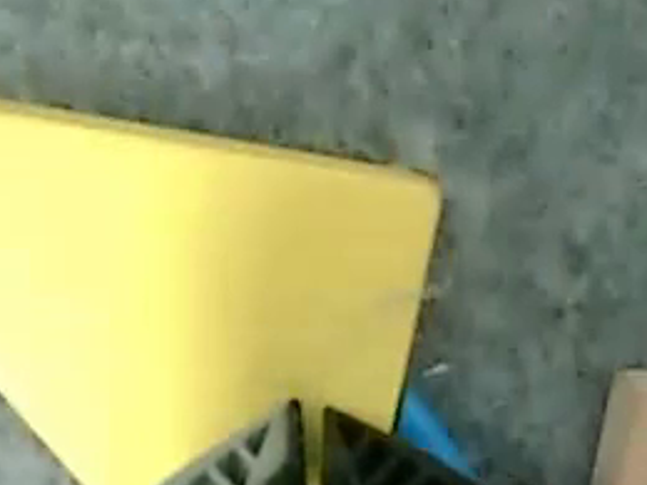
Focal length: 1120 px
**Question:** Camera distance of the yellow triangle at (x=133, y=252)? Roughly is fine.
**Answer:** 12 centimetres

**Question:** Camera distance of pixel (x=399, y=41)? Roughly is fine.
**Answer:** 11 centimetres

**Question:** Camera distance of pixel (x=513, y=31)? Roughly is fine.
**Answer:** 11 centimetres

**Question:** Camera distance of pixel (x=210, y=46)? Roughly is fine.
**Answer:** 11 centimetres

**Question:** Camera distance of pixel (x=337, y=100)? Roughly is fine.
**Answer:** 11 centimetres

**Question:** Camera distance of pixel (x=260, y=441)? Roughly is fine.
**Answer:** 11 centimetres

